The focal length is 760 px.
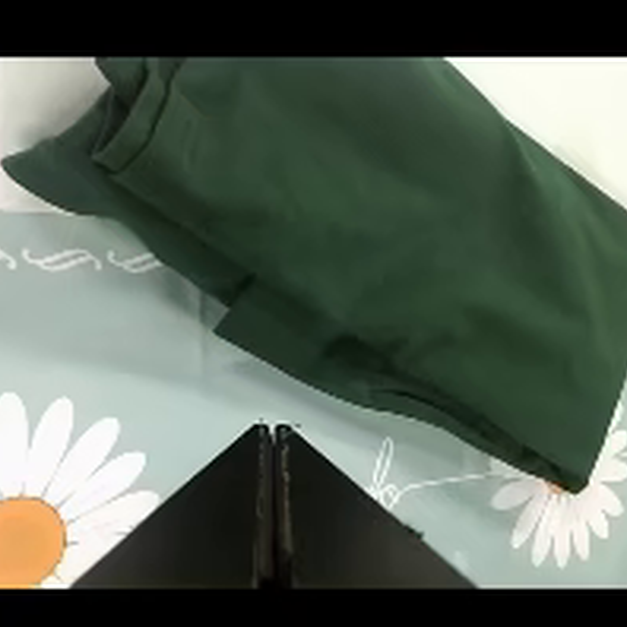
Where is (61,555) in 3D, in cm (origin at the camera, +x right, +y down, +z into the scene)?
(-10.1, 9.7, 29.9)

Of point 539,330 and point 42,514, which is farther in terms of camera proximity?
point 539,330

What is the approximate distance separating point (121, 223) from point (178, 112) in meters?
0.05

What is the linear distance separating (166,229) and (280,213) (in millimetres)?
50

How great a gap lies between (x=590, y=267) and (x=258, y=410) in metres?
0.21

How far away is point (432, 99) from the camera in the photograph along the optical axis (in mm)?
372

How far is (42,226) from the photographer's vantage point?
0.992 ft

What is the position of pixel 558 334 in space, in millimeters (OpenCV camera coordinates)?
(132, 11, 414)

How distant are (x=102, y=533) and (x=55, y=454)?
3.9 centimetres

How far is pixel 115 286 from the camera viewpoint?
31.7cm

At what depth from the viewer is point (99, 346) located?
0.31m

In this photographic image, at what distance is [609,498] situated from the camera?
1.554 ft

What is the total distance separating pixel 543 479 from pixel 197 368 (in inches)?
8.84

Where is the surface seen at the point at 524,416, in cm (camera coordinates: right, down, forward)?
(11.1, 5.4, 40.4)

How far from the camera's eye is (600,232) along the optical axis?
17.53 inches

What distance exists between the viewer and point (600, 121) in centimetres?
48.0

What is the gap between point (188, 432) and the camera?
330 mm

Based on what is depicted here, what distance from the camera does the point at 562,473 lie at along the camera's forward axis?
0.43m

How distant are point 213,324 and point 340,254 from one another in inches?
2.62
